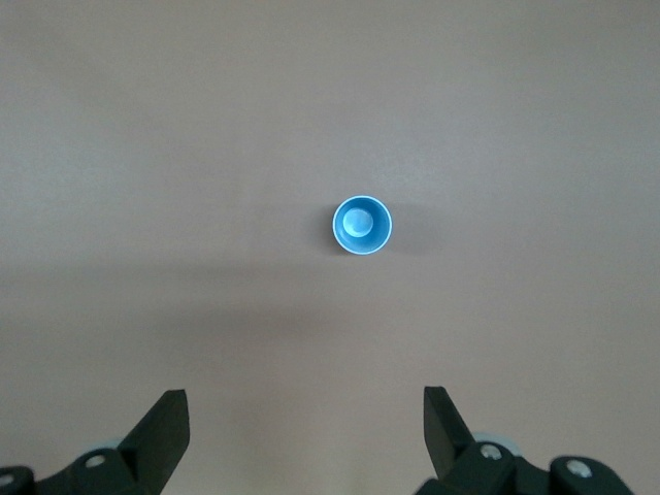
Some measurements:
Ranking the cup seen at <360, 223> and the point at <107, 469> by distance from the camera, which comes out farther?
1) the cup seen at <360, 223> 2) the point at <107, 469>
1)
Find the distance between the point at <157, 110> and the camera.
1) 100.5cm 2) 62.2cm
2)
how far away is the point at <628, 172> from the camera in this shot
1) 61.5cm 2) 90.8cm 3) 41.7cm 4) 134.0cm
1)
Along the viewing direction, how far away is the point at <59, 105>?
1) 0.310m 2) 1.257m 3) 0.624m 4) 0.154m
3)
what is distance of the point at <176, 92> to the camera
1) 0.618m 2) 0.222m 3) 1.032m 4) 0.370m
1)
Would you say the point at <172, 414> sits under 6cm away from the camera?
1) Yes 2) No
2)
